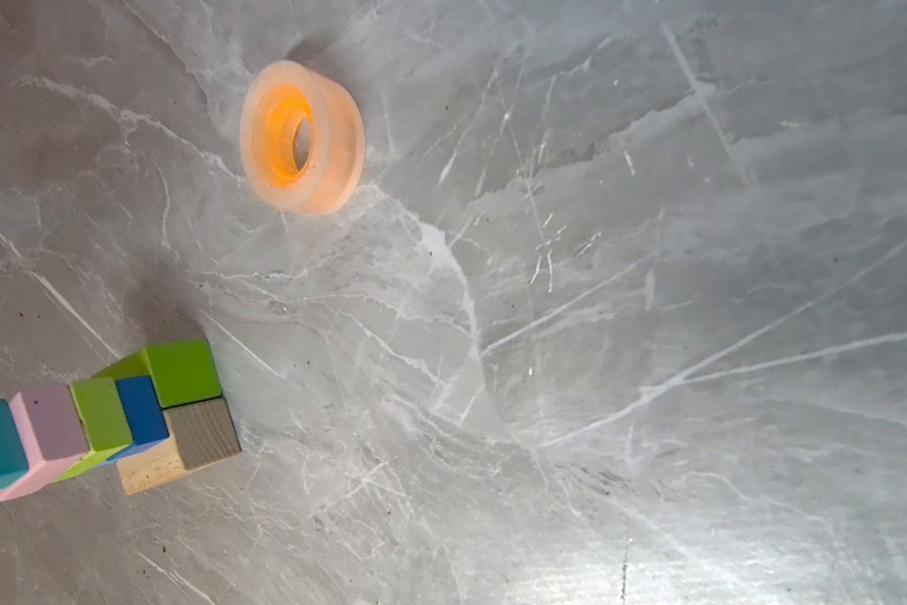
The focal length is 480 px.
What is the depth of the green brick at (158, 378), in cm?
22.5
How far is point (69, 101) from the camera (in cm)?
28.5
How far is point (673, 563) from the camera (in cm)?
15.9
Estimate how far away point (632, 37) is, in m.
0.144
